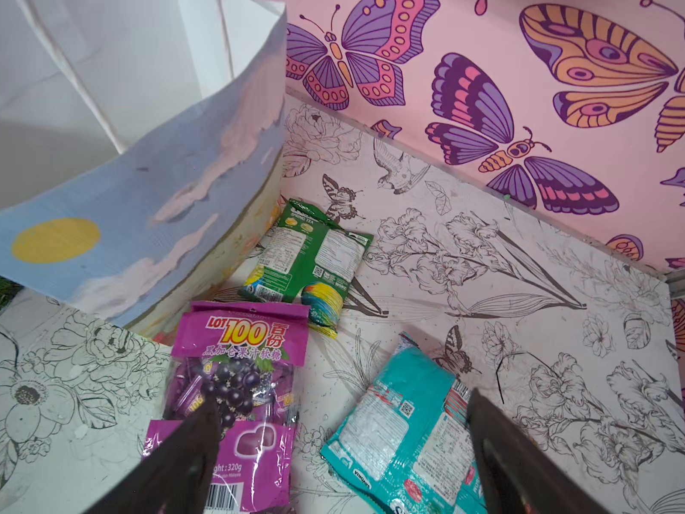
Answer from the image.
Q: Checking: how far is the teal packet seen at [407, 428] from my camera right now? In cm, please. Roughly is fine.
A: 29 centimeters
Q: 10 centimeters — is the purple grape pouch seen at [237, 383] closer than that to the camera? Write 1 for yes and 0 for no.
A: 0
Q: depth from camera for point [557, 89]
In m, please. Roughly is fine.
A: 0.39 meters
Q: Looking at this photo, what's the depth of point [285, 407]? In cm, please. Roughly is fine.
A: 29 centimeters
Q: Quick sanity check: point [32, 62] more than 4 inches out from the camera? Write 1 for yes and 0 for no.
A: 1
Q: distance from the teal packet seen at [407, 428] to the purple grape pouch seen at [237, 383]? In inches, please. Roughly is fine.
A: 7 inches
